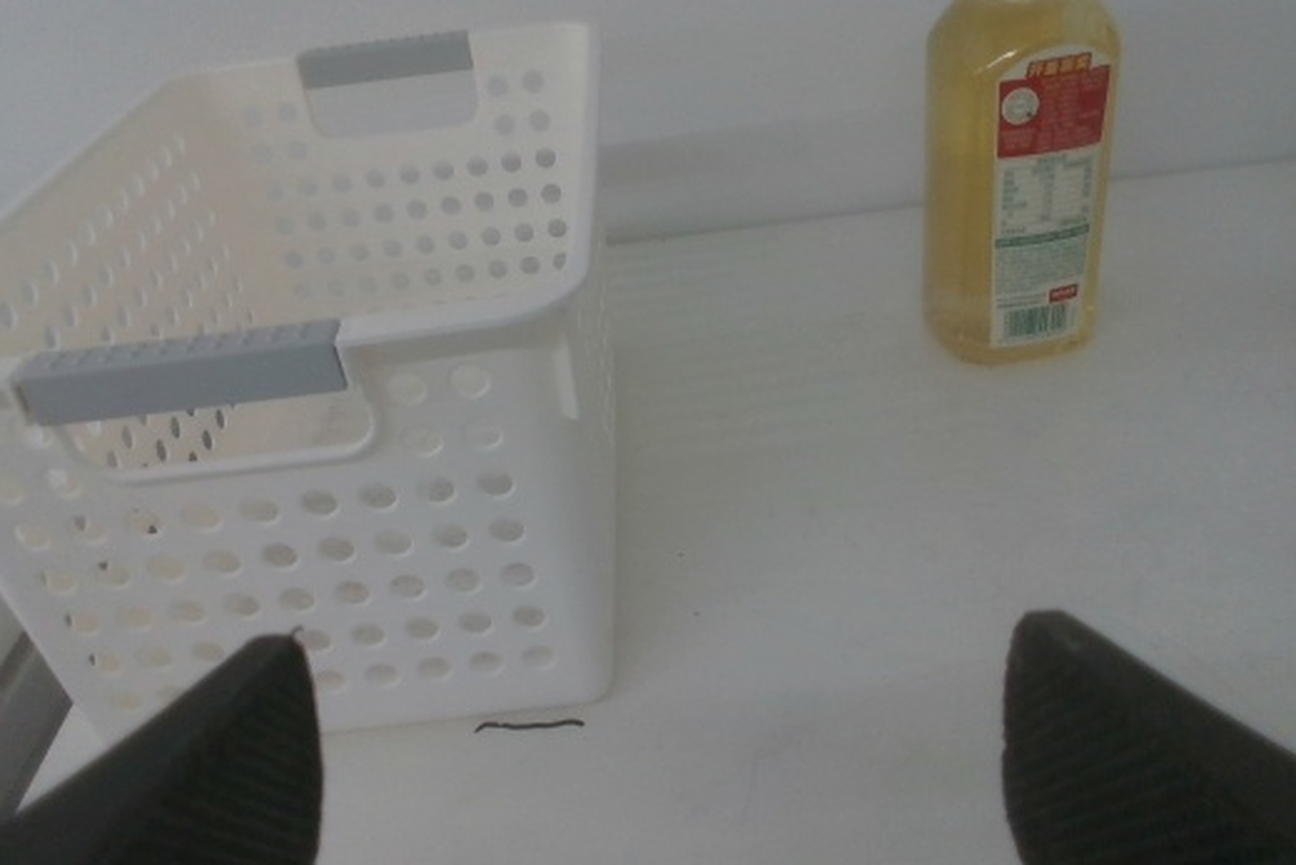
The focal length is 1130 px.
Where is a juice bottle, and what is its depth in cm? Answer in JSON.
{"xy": [1025, 183], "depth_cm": 40.8}
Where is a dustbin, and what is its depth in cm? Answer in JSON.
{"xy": [427, 442], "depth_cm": 26.3}
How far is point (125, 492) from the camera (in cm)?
27.3
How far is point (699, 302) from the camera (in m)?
0.56
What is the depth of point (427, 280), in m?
0.52
